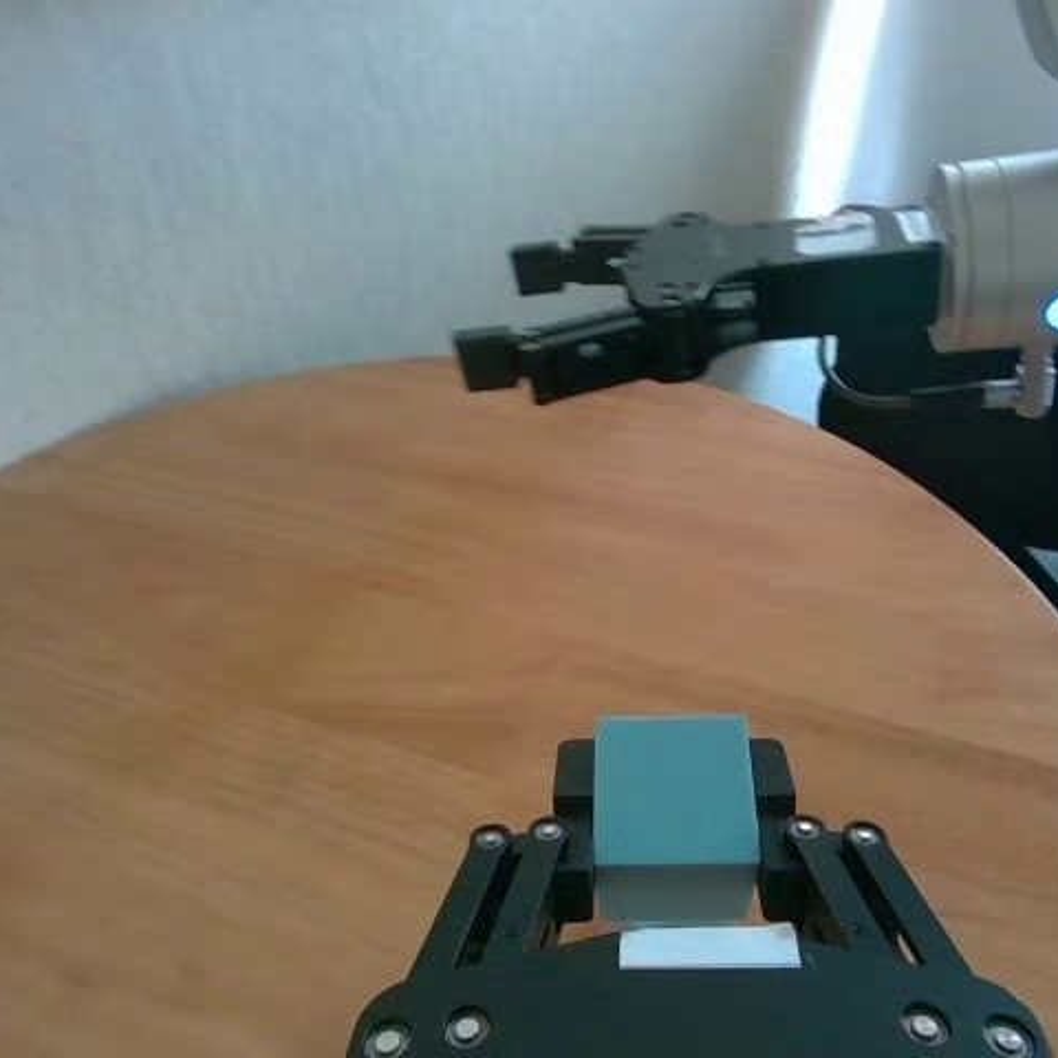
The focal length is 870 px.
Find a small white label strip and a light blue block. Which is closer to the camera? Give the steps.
Small white label strip: at (655, 946), depth ≈ 11.1 cm
Light blue block: at (675, 792), depth ≈ 15.4 cm
Comparison: 11.1 < 15.4
Closer to the camera: small white label strip
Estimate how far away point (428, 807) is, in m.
0.311
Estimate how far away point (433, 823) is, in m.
0.306
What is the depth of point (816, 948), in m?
0.109
